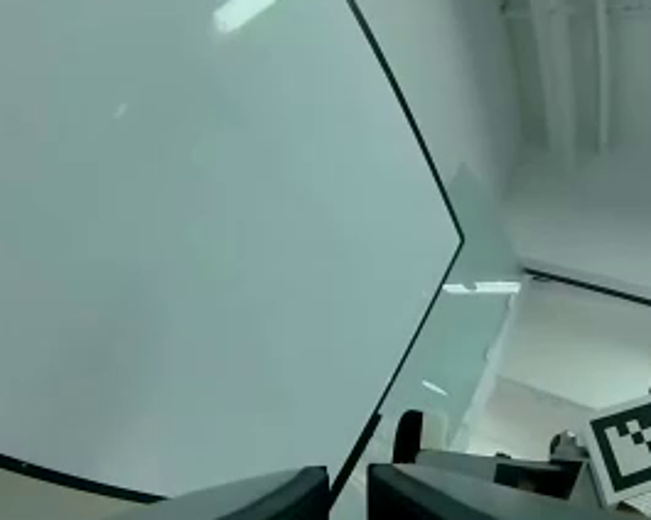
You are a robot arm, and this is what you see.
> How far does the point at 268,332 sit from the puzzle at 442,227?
I can't find the puzzle in this picture.
